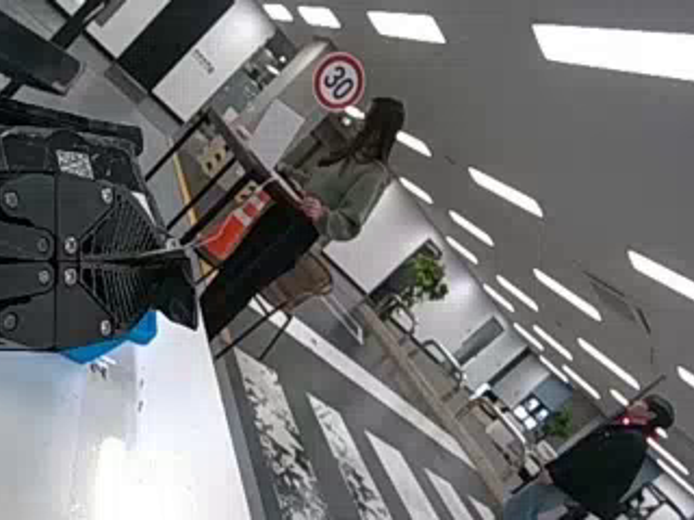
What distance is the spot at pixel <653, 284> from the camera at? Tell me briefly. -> In camera coordinates, the spot at pixel <653, 284> has a depth of 4548mm.
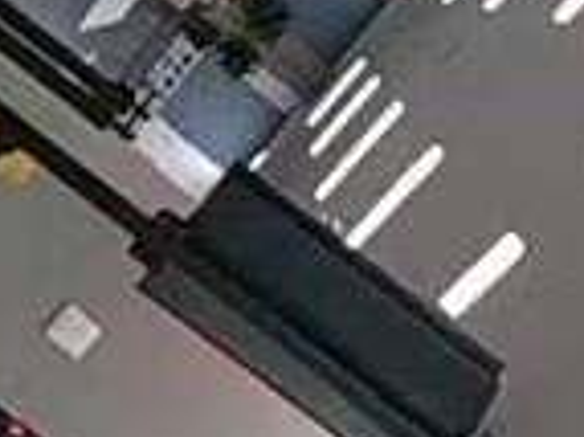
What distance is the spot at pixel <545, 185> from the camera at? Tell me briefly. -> In camera coordinates, the spot at pixel <545, 185> has a depth of 4649mm.
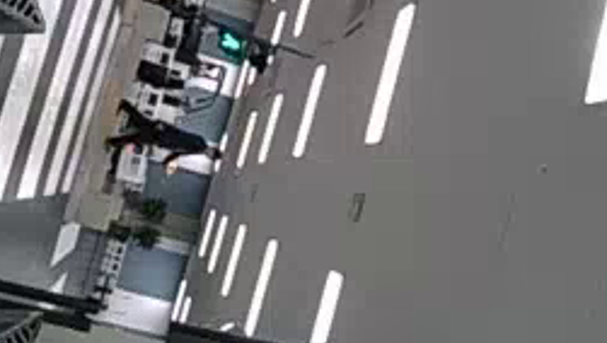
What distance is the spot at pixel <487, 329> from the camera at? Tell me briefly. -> In camera coordinates, the spot at pixel <487, 329> has a depth of 2615mm.
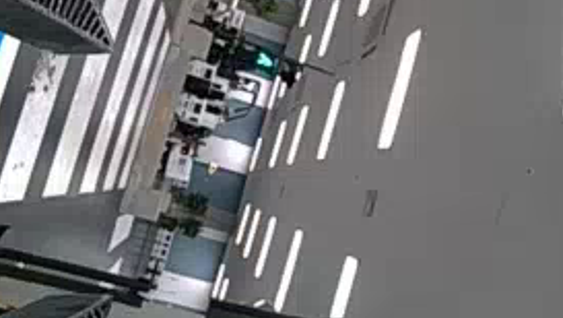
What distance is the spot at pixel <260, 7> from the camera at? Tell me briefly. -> In camera coordinates, the spot at pixel <260, 7> has a depth of 11102mm.
